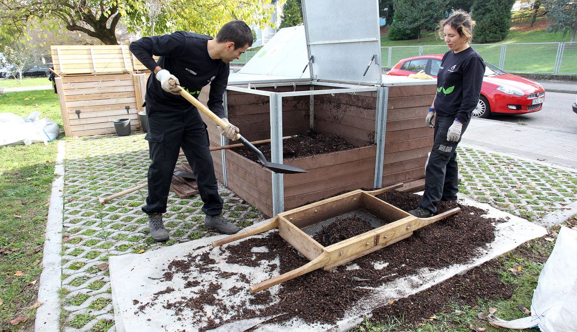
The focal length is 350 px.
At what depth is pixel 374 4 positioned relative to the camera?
364 centimetres

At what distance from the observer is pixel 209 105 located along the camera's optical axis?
11.3ft

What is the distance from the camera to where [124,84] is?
8094 mm

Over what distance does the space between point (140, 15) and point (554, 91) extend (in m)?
14.9

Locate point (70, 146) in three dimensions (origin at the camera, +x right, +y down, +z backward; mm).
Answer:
(-4292, -389, -7000)

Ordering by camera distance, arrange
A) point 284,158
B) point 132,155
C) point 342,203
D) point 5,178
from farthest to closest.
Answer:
point 132,155
point 5,178
point 284,158
point 342,203

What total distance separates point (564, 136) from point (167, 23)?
10071mm

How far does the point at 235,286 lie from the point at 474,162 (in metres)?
4.63

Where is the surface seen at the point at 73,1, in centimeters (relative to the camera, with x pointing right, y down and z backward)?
(-614, -470, -1015)

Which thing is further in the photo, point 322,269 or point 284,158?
point 284,158

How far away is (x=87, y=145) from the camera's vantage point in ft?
23.2

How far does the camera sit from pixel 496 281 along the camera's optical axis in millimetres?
2689

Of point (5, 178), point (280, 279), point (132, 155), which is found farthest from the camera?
point (132, 155)

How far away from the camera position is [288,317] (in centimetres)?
229

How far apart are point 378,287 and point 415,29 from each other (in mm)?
33643

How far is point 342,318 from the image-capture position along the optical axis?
2279 millimetres

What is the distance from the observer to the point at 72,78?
299 inches

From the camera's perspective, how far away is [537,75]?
1664cm

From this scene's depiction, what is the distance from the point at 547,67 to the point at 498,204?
1652cm

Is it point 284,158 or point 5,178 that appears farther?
point 5,178

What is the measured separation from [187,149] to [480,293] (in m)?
2.71

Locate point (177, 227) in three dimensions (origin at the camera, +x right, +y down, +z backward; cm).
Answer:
(-115, 64, -368)
